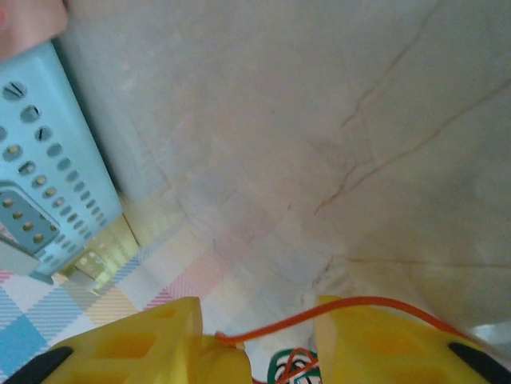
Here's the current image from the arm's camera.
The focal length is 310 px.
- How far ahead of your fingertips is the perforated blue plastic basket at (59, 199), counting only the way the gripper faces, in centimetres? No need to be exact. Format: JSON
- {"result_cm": 10}
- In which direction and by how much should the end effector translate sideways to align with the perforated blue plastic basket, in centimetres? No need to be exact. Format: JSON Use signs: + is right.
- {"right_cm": -12}
